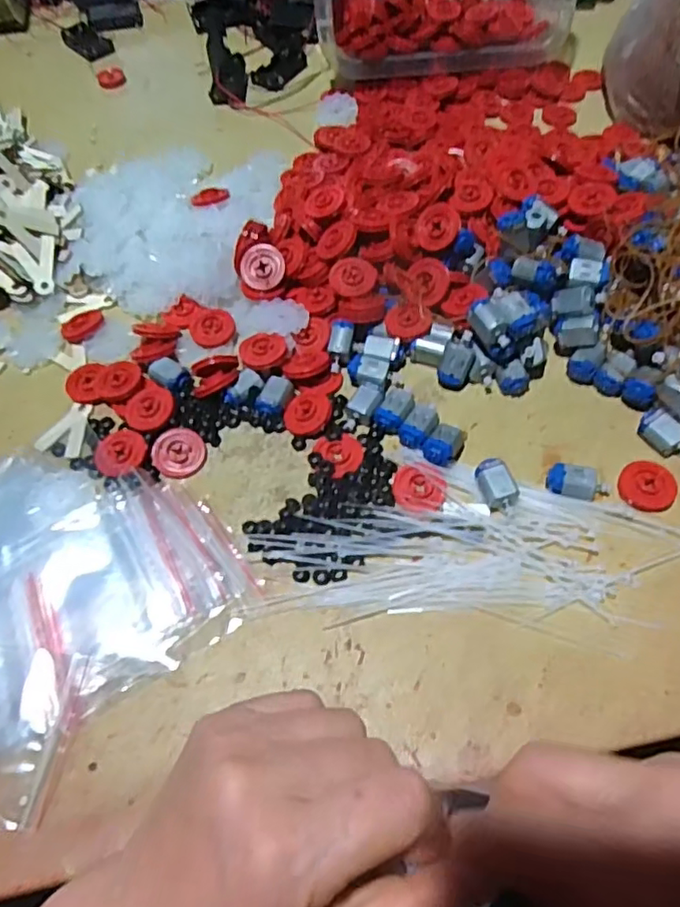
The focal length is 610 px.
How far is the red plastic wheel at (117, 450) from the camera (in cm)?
39.3
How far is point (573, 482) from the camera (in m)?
0.361
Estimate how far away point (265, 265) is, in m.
0.450
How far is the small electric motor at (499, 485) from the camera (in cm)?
36.9
